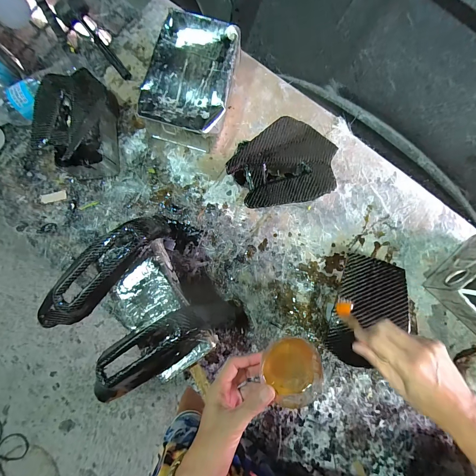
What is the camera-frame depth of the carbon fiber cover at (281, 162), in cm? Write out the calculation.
Edges: (225, 168), (332, 169)
Actual size parallel to the image plane ≈ 19.0 cm
Size in the image = √((332 − 225)² + (169 − 168)²) = 107 px
Focal length ≈ 270 px
Distance from the camera = focal length × actual size / size in the image = 270 × 19.0 / 107 = 47.9 cm
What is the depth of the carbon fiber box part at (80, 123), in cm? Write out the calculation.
Edges: (80, 67), (80, 179)
Actual size parallel to the image plane ≈ 25.0 cm
Size in the image = 179 − 67 = 112 px
Distance from the camera = focal length × actual size / size in the image = 270 × 25.0 / 112 = 60.3 cm
